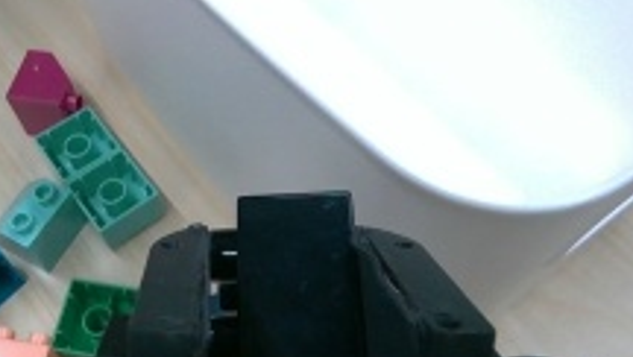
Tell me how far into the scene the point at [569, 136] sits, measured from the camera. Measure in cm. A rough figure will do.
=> about 32 centimeters
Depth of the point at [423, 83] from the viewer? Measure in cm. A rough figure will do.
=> about 33 centimeters
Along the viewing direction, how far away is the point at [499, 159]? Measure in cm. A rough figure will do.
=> about 32 centimeters
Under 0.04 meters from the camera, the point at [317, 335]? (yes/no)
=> no
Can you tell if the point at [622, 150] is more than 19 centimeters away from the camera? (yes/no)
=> yes
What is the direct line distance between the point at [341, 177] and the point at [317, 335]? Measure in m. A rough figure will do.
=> about 0.08 meters
